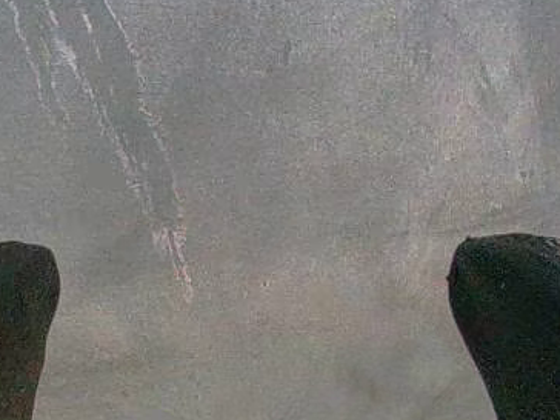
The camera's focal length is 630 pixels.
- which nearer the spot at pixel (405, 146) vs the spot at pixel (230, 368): the spot at pixel (405, 146)
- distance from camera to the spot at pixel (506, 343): 8.8cm
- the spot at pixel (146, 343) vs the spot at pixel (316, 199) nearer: the spot at pixel (316, 199)
